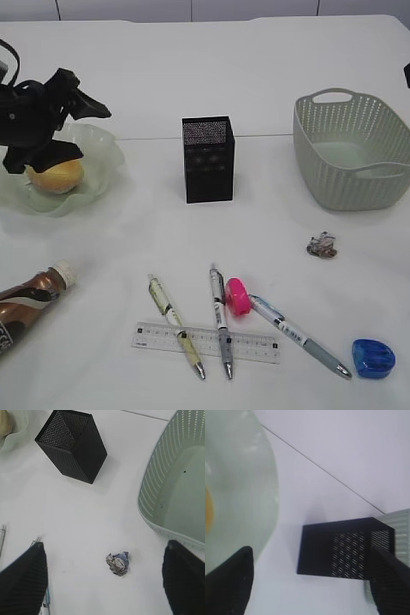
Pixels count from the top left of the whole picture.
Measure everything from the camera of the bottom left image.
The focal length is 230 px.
the table at (85, 517) vs pixel (13, 579) nearer: pixel (13, 579)
pixel (148, 515) depth (inches): 13.9
the table at (85, 517) distance from pixel (35, 430) (inches): 10.0
pixel (30, 576) observed depth (inches): 3.8
camera depth of pixel (149, 460) (inches): 12.6
